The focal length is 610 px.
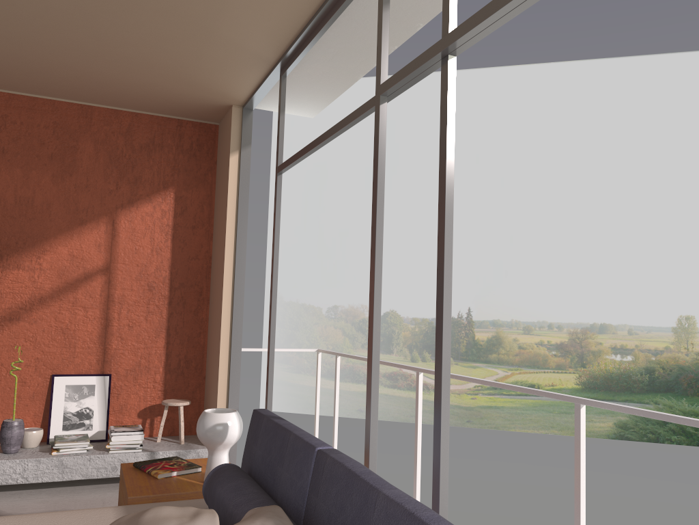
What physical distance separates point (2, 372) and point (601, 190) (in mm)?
19334

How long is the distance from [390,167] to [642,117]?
8.60 metres

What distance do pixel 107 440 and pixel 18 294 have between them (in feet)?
4.63

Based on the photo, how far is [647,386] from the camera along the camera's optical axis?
63.5 feet

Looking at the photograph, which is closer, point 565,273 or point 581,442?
point 581,442

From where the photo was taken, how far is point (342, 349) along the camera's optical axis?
2227 cm

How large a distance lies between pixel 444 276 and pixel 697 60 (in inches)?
860

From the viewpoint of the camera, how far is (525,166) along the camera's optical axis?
21029 mm

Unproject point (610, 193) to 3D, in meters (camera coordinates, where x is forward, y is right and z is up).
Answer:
(20.19, 8.71, 2.31)

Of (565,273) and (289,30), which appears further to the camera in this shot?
(565,273)

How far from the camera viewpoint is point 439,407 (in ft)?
7.08

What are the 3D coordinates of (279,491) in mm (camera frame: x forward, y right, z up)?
(2205, -255, -834)

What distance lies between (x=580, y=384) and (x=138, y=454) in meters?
17.9

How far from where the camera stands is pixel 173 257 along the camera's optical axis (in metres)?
5.49

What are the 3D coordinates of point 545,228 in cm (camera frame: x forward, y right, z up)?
(2066, 670, 115)

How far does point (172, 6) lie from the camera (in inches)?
140

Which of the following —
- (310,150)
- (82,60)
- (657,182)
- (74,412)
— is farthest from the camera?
(657,182)

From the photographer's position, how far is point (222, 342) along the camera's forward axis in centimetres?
504

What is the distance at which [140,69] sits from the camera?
4.50 m

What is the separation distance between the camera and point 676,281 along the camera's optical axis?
63.6 ft

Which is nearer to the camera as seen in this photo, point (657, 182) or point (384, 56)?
point (384, 56)

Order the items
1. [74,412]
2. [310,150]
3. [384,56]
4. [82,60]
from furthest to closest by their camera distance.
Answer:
[74,412], [82,60], [310,150], [384,56]

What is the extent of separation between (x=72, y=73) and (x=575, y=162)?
61.8 ft
